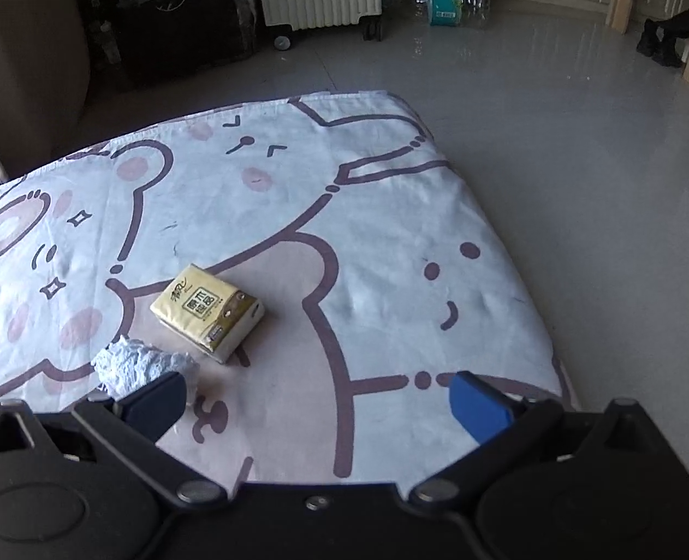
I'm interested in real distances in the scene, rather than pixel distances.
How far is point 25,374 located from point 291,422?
0.833 ft

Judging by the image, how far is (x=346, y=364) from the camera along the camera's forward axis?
285 millimetres

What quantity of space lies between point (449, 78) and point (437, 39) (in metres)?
0.29

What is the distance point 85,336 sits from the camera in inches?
11.84

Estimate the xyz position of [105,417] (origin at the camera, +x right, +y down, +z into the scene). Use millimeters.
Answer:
(-51, 30, 73)

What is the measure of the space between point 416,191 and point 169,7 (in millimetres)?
902

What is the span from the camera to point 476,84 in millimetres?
880

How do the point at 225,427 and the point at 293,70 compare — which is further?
the point at 293,70

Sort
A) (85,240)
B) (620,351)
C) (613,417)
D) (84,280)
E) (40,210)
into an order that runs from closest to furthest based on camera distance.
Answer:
(613,417) < (84,280) < (85,240) < (40,210) < (620,351)

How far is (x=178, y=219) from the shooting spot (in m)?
0.38

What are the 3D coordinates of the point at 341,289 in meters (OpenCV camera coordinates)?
(-0.002, 0.007, 0.323)

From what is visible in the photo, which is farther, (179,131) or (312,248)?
(179,131)

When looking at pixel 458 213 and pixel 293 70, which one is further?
pixel 293 70

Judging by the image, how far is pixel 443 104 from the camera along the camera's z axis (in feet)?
2.69

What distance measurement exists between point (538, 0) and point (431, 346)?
6.404ft

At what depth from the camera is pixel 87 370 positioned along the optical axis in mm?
281

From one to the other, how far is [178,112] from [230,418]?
0.82m

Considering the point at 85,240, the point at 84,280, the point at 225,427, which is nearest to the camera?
the point at 225,427

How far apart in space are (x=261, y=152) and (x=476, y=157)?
438 millimetres

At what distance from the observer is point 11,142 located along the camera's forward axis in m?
0.51

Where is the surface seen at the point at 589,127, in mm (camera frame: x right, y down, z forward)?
(578, -350, 777)

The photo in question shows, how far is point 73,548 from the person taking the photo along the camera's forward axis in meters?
0.04

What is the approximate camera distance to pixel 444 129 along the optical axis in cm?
75.8
